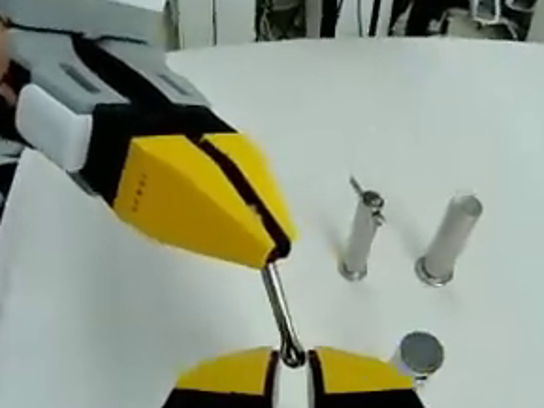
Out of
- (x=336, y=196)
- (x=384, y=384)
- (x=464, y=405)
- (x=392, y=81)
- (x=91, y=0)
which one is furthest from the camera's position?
(x=392, y=81)

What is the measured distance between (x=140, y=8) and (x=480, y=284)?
260 mm

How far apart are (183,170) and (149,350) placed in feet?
0.458

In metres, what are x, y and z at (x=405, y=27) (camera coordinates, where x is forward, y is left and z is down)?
(2.052, -0.781, -1.014)

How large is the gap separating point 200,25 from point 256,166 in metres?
1.978

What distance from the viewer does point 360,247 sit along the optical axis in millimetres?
224

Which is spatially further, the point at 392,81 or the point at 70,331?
the point at 392,81

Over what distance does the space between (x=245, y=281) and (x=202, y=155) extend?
140 mm

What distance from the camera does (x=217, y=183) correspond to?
110mm

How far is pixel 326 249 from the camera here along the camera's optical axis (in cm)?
25.9

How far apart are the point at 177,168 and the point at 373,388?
0.247 ft

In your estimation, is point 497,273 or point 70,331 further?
point 497,273

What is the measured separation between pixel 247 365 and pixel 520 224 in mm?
275

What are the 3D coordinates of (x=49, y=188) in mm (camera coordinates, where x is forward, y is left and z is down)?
(289, 181, -10)

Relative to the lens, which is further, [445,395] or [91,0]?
[445,395]

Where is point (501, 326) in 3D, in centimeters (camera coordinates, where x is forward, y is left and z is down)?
(21.4, -14.4, 8.0)

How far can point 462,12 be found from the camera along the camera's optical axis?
197.7 cm

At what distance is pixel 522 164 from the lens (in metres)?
0.336

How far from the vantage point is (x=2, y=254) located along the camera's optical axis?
237 millimetres

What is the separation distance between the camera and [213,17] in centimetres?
182.4

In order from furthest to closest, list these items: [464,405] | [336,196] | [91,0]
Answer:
[336,196] > [464,405] > [91,0]

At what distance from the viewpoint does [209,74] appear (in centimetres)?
43.6

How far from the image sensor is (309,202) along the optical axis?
0.957 ft
